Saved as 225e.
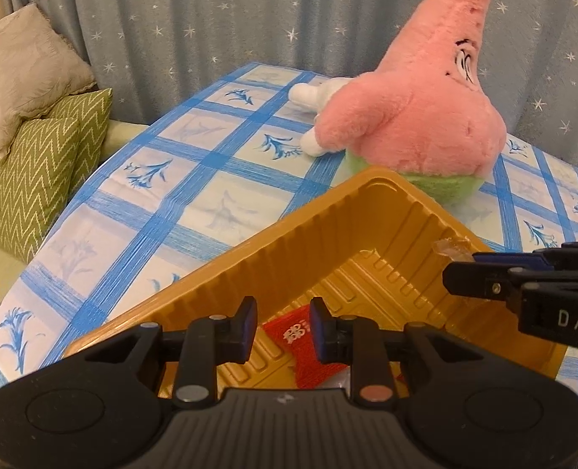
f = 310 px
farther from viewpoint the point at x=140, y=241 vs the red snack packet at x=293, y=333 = The point at x=140, y=241
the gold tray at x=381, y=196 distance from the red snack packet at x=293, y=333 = 12.7 cm
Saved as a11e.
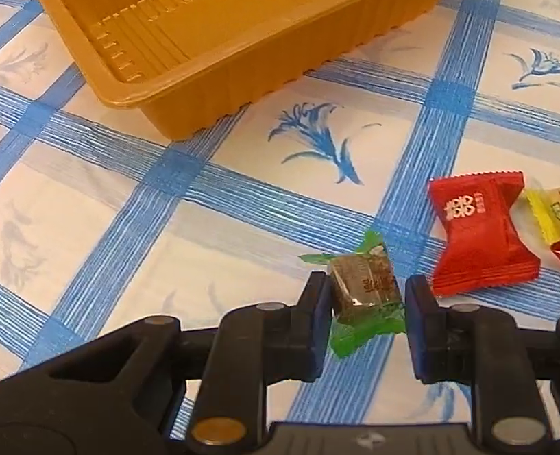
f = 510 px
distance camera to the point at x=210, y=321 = 22.1 cm
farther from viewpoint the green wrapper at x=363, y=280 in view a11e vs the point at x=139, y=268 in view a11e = The point at x=139, y=268 in view a11e
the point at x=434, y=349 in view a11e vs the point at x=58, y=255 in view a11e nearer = The point at x=434, y=349 in view a11e
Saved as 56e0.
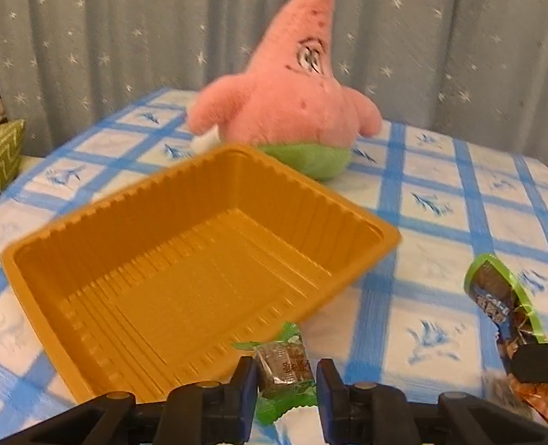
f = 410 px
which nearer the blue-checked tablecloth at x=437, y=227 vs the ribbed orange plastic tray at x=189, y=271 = The ribbed orange plastic tray
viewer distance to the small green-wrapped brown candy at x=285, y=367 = 14.6 cm
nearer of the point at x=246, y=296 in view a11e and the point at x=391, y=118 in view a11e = The point at x=246, y=296 in view a11e
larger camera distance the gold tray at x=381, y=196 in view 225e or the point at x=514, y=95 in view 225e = The point at x=514, y=95 in view 225e
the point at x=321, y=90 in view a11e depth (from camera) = 29.7 cm
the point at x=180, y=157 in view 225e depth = 35.0 cm
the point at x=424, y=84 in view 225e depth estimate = 21.5 cm
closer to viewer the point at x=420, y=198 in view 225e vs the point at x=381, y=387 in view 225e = The point at x=381, y=387 in view 225e
